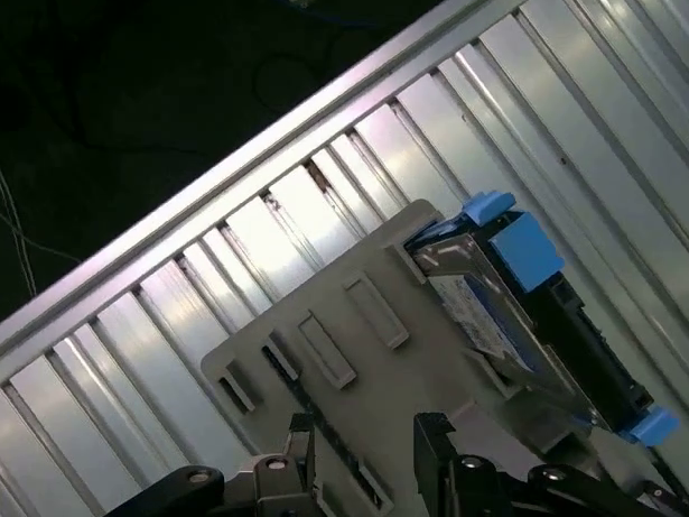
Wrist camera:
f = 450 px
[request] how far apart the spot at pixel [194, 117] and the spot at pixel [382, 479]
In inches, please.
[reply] 41.9 inches
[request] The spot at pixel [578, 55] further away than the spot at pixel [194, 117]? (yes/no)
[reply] no
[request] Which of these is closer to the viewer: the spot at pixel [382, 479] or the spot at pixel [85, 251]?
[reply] the spot at pixel [382, 479]
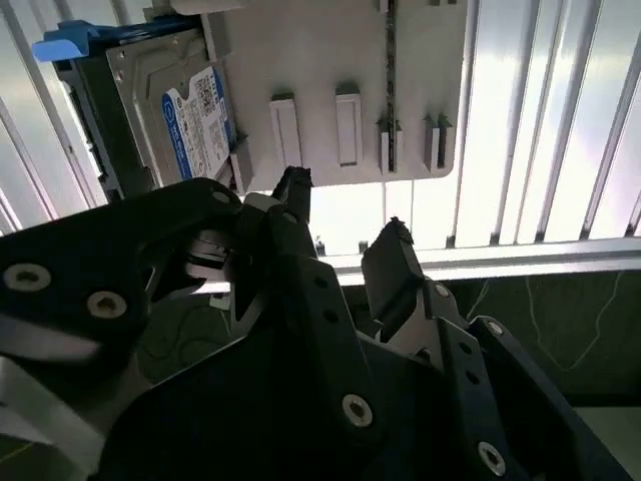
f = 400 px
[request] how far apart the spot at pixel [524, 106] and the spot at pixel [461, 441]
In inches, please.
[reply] 11.6 inches
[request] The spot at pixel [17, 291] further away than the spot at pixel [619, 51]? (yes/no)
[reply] no
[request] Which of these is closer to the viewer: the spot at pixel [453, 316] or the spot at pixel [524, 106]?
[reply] the spot at pixel [453, 316]
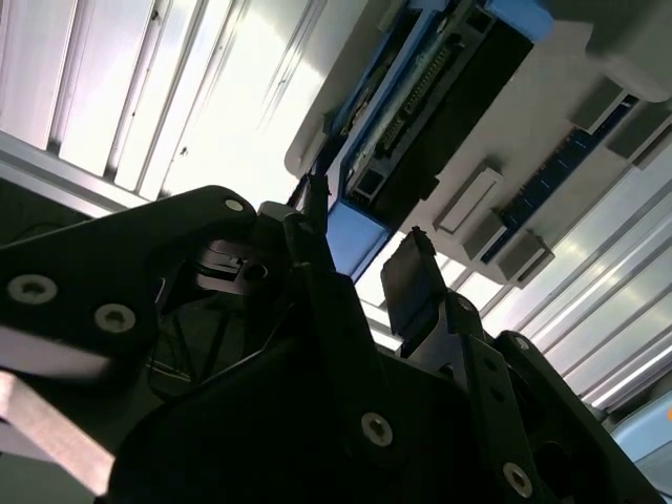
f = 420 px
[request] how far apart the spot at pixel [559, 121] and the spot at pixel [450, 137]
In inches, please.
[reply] 7.3 inches
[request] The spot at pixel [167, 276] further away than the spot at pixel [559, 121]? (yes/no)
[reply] no
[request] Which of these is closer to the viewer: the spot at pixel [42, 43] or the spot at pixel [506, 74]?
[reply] the spot at pixel [506, 74]
